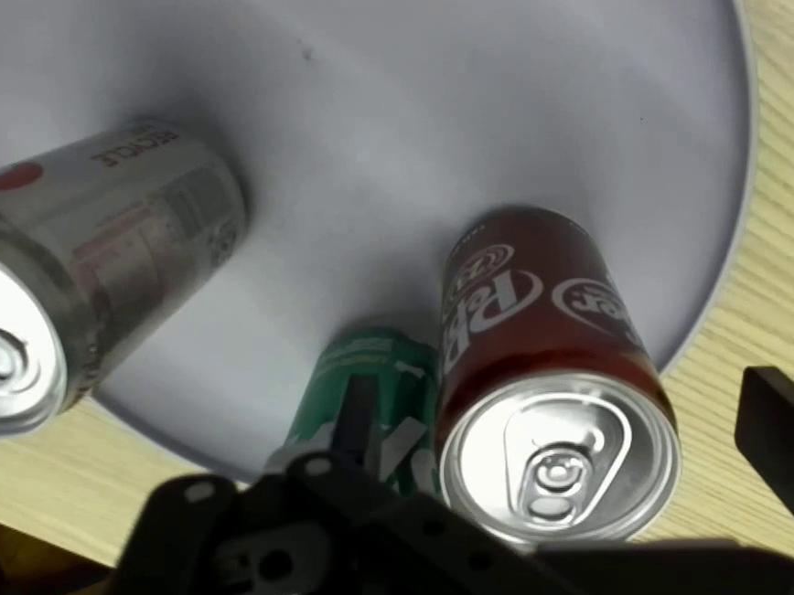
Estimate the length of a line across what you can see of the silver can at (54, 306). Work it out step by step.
Actual size ≈ 5.7 cm
Opposite edges: (5, 167), (86, 394)
Size in pixels = √((86 − 5)² + (394 − 167)²) = 241 px
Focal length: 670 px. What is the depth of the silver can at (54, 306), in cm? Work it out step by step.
Depth = focal length × actual size / size in pixels = 670 × 5.7 / 241 = 15.8 cm
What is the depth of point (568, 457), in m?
0.149
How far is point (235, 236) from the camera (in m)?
0.224
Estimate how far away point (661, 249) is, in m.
0.229
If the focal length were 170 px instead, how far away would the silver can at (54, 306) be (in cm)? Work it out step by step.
Depth = focal length × actual size / size in pixels = 170 × 5.7 / 241 = 4.0 cm
